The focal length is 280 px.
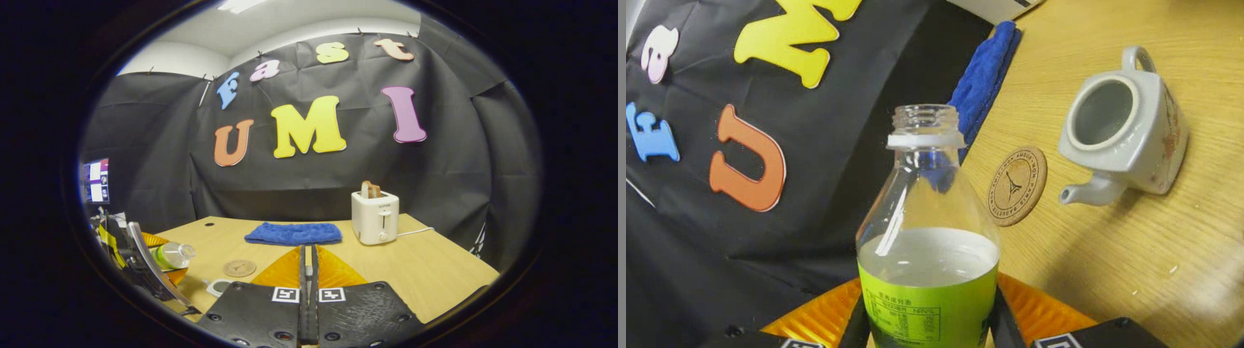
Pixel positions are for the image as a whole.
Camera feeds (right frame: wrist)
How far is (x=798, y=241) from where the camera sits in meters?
0.645

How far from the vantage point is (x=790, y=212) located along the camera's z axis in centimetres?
62.1

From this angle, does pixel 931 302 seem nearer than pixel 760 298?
Yes

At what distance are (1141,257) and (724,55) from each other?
2.705 ft

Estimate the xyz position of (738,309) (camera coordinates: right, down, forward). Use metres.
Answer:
(-0.566, 0.460, 0.537)

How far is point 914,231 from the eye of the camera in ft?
0.314

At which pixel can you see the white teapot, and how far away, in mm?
(1128, 131), 89 mm

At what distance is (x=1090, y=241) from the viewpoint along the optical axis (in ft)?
0.471

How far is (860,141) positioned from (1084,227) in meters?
0.510

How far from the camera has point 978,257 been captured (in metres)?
0.095

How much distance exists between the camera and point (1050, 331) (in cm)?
7.6

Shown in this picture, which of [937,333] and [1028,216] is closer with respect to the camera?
[937,333]

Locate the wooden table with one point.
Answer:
(1196, 8)

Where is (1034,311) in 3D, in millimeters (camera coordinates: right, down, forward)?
(41, 64, 92)

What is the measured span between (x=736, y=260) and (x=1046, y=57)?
94.9 cm

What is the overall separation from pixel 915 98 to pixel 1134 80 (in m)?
0.510

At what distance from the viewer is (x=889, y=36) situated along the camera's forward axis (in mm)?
506

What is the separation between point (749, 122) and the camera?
543 mm

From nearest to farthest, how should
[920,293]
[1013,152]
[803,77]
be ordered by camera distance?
[920,293] → [1013,152] → [803,77]

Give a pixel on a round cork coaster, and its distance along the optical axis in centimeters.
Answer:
[1017, 186], 23.4 centimeters
